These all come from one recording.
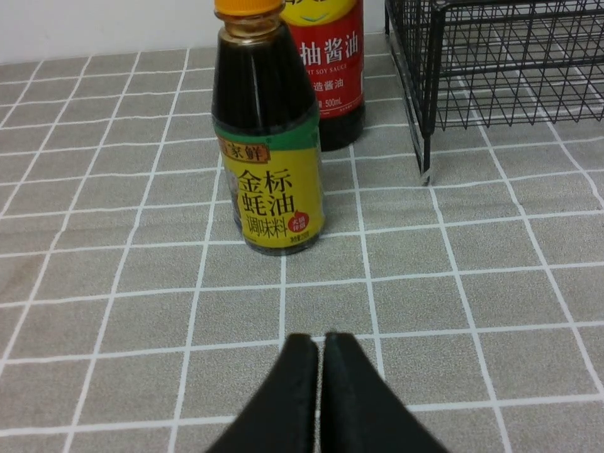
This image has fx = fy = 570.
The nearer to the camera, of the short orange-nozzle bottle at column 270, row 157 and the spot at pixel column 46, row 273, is the short orange-nozzle bottle at column 270, row 157.
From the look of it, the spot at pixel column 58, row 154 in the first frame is eighteen inches from the camera.
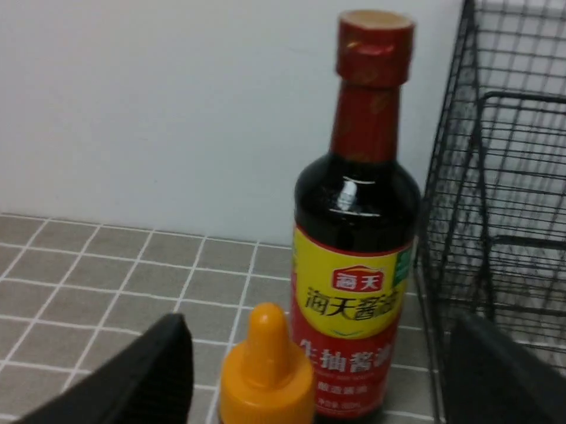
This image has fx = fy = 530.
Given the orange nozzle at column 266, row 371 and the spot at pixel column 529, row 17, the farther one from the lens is the spot at pixel column 529, row 17.
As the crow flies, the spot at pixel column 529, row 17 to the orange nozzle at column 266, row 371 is twelve inches.
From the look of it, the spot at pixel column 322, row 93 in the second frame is sixteen inches from the camera.
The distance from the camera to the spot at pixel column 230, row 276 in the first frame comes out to thirteen inches.
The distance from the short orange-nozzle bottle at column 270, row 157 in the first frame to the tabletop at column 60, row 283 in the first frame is six inches.
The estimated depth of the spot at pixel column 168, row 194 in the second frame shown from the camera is nineteen inches.
